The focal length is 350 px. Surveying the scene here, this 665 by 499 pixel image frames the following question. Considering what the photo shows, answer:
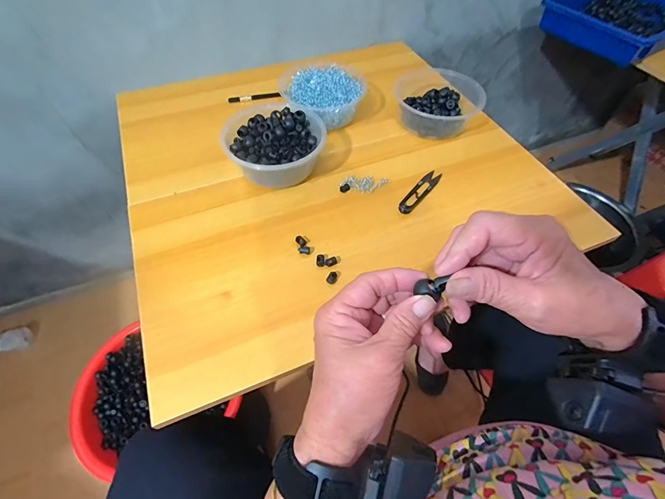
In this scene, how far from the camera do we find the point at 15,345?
0.80 metres

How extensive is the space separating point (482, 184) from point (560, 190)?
109 millimetres

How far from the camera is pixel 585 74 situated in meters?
0.98

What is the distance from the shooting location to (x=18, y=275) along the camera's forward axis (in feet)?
2.73

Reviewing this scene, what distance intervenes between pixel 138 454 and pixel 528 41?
3.525ft

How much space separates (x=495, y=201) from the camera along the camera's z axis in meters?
0.47

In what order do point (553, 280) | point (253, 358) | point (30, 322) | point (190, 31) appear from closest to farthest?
point (553, 280) → point (253, 358) → point (190, 31) → point (30, 322)

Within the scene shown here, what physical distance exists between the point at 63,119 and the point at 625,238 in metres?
1.28

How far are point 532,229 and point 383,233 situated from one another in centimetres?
24.8

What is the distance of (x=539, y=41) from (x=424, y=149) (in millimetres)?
590

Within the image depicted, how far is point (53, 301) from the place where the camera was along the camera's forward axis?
0.89 meters

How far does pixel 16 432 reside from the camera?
2.393ft

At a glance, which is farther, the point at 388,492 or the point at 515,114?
the point at 515,114

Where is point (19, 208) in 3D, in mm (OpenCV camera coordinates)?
(-632, -82, 698)

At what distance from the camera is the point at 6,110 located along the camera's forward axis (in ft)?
1.82

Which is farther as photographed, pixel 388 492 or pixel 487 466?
pixel 487 466

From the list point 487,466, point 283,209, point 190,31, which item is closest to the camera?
point 487,466

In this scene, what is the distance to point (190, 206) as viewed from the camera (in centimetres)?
46.5

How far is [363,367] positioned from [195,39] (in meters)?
0.64

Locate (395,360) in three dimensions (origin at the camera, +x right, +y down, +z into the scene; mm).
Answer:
(37, 65, 201)

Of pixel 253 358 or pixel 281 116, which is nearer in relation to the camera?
pixel 253 358

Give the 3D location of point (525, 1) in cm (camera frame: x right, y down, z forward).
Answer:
(41.7, -53.7, 74.7)

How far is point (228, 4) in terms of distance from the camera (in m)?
0.58
